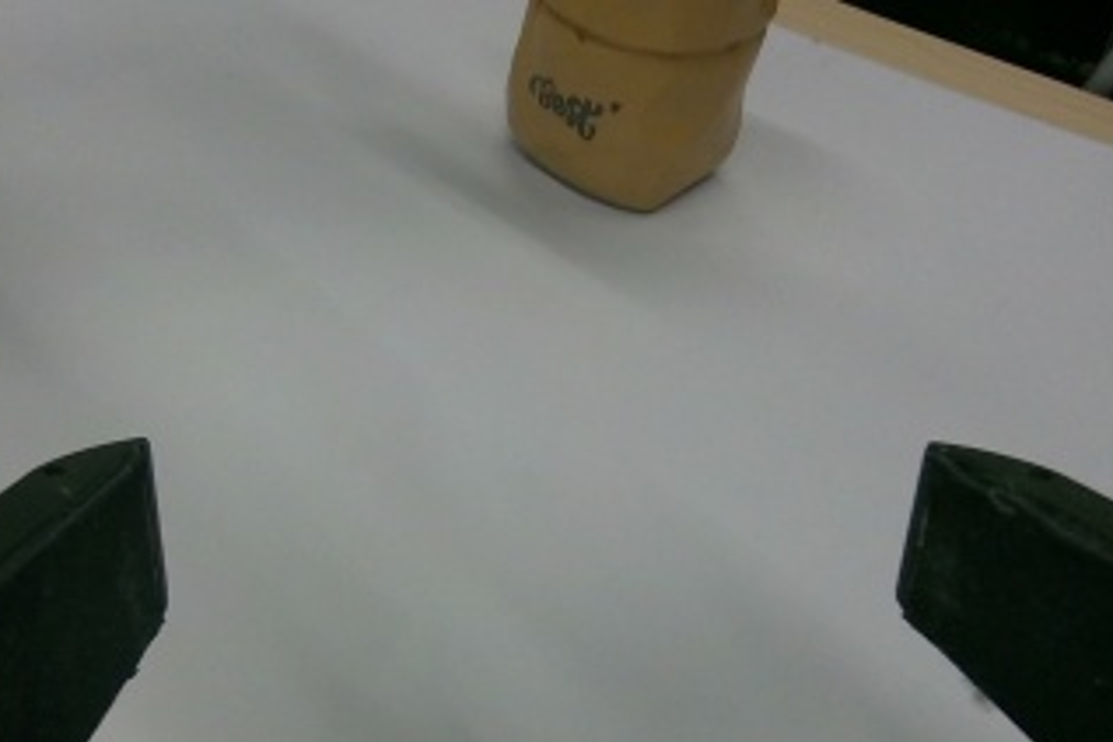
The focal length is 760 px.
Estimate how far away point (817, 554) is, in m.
0.18
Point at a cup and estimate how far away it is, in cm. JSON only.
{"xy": [635, 96], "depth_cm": 23.6}
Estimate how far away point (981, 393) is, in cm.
21.7
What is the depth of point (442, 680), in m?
0.16
